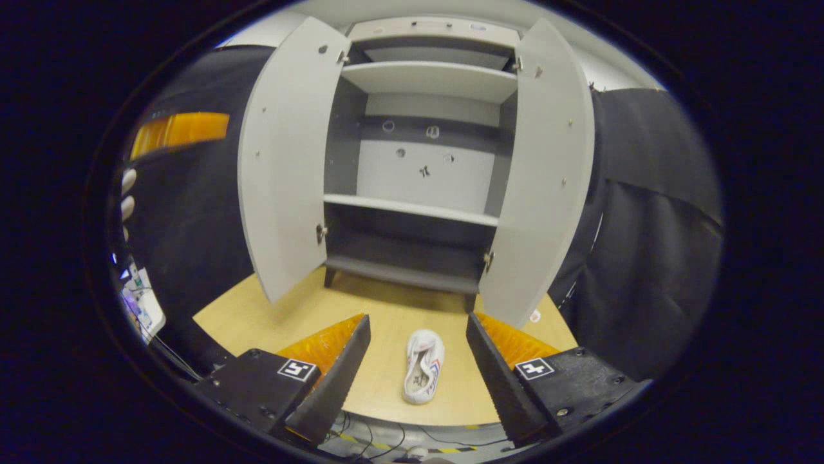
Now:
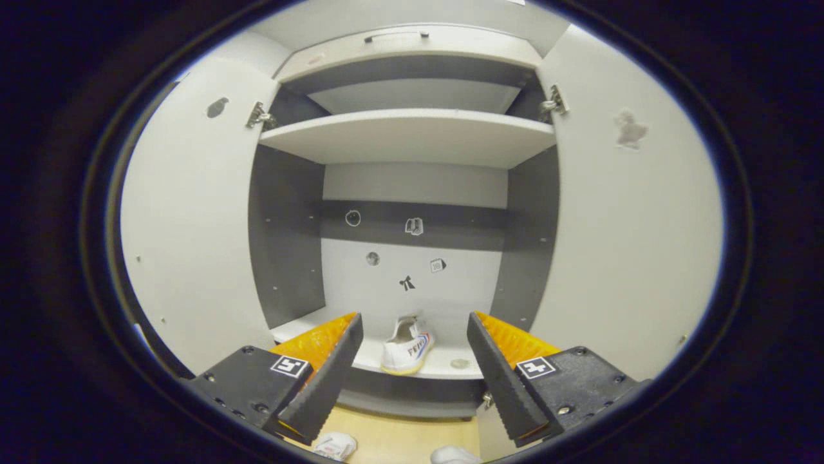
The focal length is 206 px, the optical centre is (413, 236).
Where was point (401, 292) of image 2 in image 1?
[419, 177]
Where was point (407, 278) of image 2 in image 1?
[425, 167]
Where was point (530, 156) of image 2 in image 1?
[511, 93]
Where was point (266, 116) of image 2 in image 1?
[346, 58]
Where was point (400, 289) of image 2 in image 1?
[419, 175]
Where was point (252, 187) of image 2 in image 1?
[332, 94]
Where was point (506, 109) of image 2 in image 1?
[501, 68]
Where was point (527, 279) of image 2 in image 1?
[506, 157]
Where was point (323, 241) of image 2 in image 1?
[362, 142]
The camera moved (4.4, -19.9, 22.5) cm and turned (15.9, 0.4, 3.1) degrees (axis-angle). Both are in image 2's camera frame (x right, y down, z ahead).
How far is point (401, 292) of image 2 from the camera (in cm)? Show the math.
Same point in image 1: (419, 177)
Lens distortion: too large to triangulate
Depth ≈ 53.8 cm
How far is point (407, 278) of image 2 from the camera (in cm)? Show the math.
Same point in image 1: (425, 167)
Lens distortion: too large to triangulate
Depth ≈ 53.2 cm
